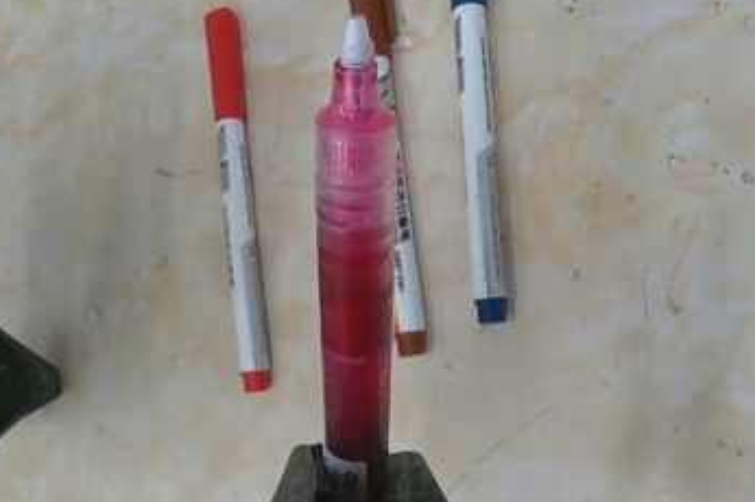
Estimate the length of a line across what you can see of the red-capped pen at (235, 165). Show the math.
Actual span ≈ 14.1 cm
Endpoints: (220, 10), (259, 392)
Span in pixels = √((259 - 220)² + (392 - 10)²) = 384 px
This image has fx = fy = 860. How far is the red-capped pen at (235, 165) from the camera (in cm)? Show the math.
Depth = focal length · actual span / span in pixels = 860 · 14.1 / 384 = 31.6 cm
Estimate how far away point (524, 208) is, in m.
0.266
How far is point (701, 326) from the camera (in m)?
0.241
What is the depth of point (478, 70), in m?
0.265
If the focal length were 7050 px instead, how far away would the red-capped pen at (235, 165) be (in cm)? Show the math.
Depth = focal length · actual span / span in pixels = 7050 · 14.1 / 384 = 258.9 cm
